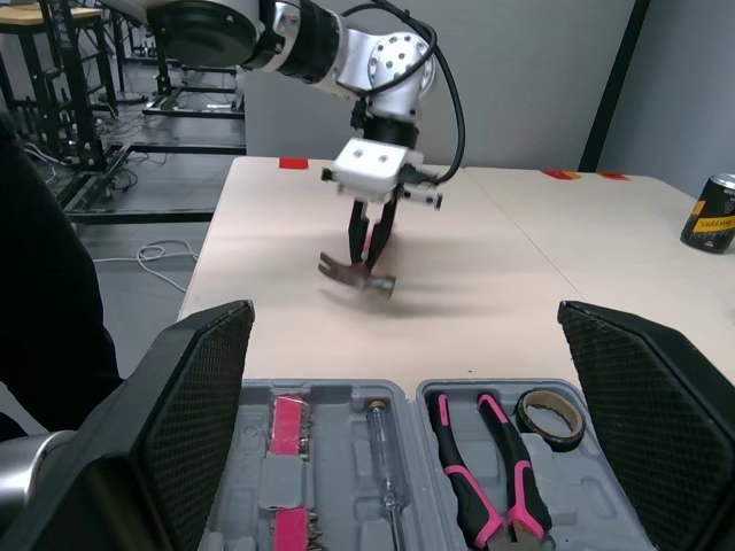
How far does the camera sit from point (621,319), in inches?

3.2 inches

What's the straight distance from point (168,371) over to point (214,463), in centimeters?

2.0 centimeters

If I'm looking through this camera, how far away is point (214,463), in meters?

0.074 meters

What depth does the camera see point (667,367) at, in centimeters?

6.8 centimeters

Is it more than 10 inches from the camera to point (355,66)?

yes

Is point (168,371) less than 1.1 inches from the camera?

no

